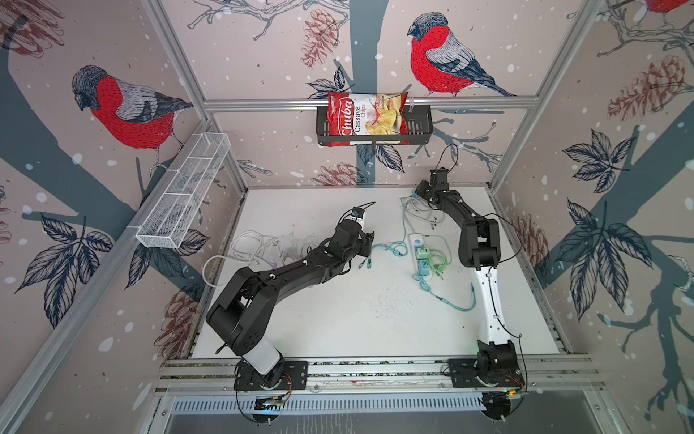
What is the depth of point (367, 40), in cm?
85.0
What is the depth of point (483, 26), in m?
0.82
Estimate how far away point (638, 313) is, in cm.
63.1
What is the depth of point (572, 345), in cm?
83.5
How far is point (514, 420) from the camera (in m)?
0.68
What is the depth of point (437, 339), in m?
0.82
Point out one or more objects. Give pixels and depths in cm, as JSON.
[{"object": "green teal cable tangle", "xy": [400, 245], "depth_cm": 103.6}, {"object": "white wire mesh shelf", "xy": [185, 187], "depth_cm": 81.4}, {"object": "red cassava chips bag", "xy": [348, 113], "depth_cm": 90.5}, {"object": "purple strip white cable", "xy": [260, 249], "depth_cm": 101.8}]
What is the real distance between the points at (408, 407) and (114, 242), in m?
0.85
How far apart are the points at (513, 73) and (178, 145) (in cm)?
116.5
